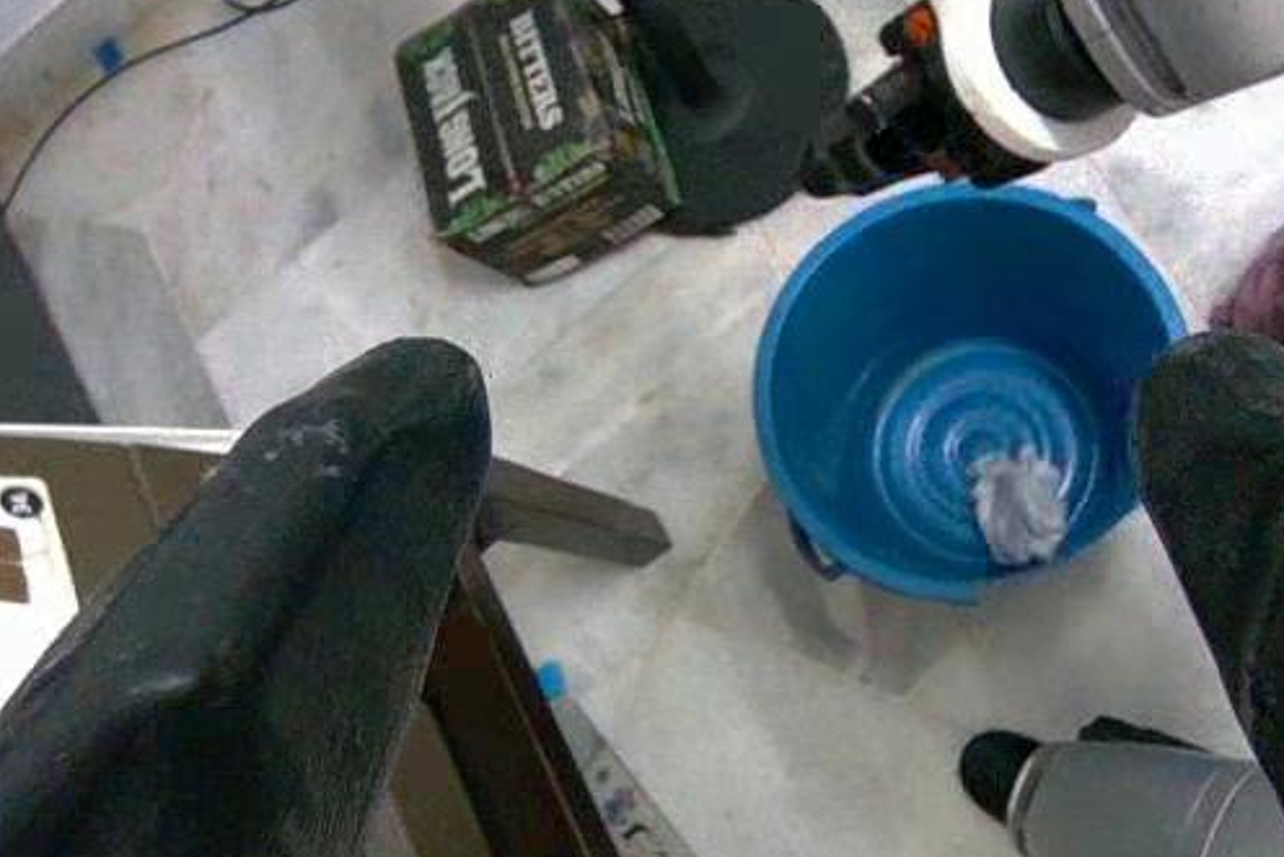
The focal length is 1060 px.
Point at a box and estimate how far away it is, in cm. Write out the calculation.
Pixel: (539, 143)
Opposite edges: (465, 5), (591, 258)
Size in the image = sqrt((591 - 465)^2 + (258 - 5)^2) = 283 px
True size ≈ 25.5 cm
Depth = focal length * true size / size in the image = 1060 * 25.5 / 283 = 95.5 cm
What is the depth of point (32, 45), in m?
1.212
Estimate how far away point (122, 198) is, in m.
1.188
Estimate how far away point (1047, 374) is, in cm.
84.9
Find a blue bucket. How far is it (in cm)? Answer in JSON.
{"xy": [964, 324], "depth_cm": 84.9}
